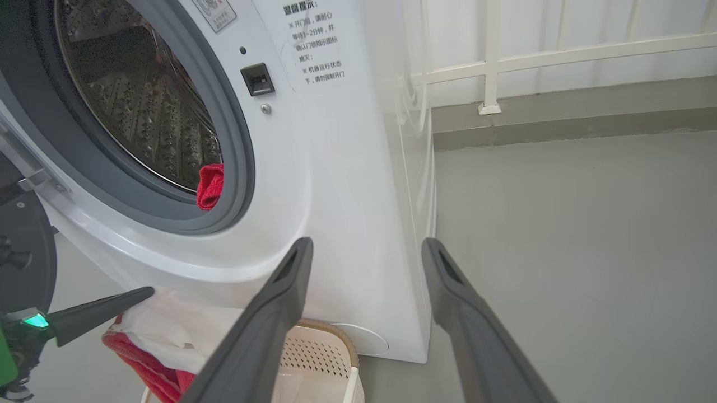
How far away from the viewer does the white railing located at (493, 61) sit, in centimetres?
Approximately 94.9 cm
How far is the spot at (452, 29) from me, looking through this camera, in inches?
Approximately 40.0 in
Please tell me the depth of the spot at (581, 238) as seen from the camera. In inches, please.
Approximately 24.1 in
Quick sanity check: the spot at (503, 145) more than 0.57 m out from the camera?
Yes
